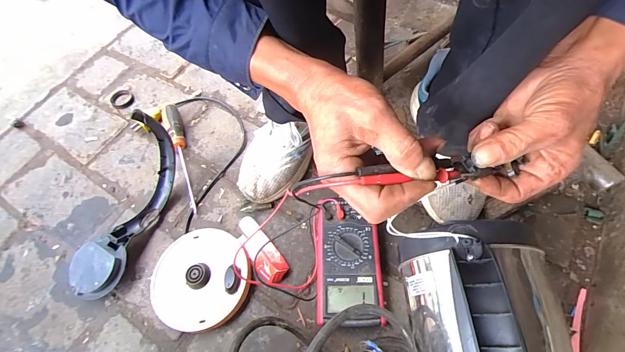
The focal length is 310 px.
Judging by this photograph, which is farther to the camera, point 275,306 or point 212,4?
point 275,306

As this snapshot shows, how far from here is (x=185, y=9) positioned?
0.887ft

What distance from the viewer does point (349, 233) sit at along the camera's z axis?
45.5 cm

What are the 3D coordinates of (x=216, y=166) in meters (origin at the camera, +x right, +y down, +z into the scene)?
(-0.176, -0.018, 0.572)

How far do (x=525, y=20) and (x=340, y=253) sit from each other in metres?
0.33

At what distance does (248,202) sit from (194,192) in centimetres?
10.1

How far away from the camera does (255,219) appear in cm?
51.3

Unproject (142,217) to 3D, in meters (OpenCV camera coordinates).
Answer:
(-0.292, 0.071, 0.534)

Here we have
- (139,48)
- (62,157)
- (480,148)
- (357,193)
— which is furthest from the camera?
(139,48)

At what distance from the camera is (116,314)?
476 millimetres

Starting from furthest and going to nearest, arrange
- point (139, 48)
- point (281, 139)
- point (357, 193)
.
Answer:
point (139, 48) → point (281, 139) → point (357, 193)

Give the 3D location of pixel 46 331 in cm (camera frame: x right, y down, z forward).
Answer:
(-41.5, 24.3, 48.5)

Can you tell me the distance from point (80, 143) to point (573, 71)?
0.79m

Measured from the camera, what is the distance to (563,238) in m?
0.46

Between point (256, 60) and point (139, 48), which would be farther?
point (139, 48)

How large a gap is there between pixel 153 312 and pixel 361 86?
0.45 m

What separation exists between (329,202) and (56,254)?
49.2cm

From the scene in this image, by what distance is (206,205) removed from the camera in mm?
533

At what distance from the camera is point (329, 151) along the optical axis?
0.23m

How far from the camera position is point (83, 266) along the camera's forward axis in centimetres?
47.9

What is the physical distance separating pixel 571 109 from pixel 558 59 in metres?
0.06

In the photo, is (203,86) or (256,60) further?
(203,86)

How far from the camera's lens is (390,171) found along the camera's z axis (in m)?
0.23
